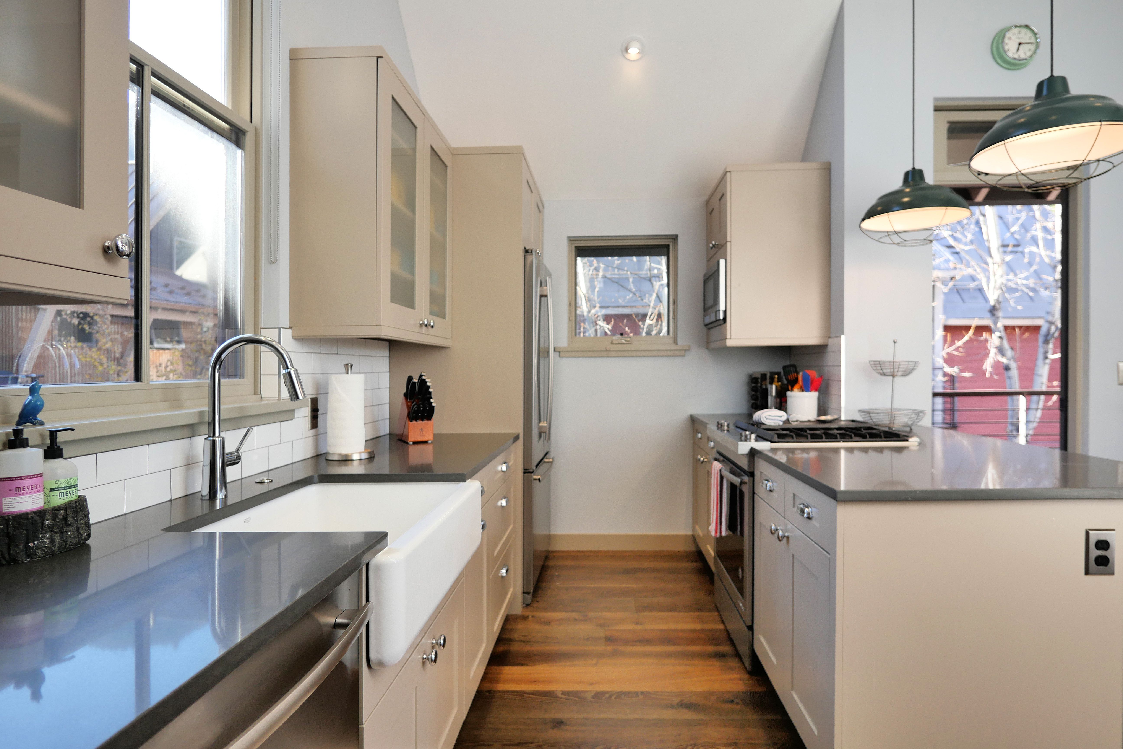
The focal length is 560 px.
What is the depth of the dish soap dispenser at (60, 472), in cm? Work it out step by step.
Endpoints: (59, 427), (60, 504)
Real span ≈ 14.2 cm
Span in the image = √((60 - 59)² + (504 - 427)²) = 77 px
Distance = focal length · real span / span in the image = 560 · 14.2 / 77 = 103.3 cm
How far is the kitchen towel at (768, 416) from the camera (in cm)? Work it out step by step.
Endpoints: (752, 416), (787, 416)
Real span ≈ 20.4 cm
Span in the image = 787 - 752 = 35 px
Distance = focal length · real span / span in the image = 560 · 20.4 / 35 = 326.4 cm
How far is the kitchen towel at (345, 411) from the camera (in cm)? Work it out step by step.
Endpoints: (346, 364), (345, 454)
Real span ≈ 33.5 cm
Span in the image = √((346 - 345)² + (454 - 364)²) = 90 px
Distance = focal length · real span / span in the image = 560 · 33.5 / 90 = 208.4 cm
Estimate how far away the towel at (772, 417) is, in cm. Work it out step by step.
Endpoints: (752, 416), (787, 416)
Real span ≈ 20.4 cm
Span in the image = 787 - 752 = 35 px
Distance = focal length · real span / span in the image = 560 · 20.4 / 35 = 326.4 cm
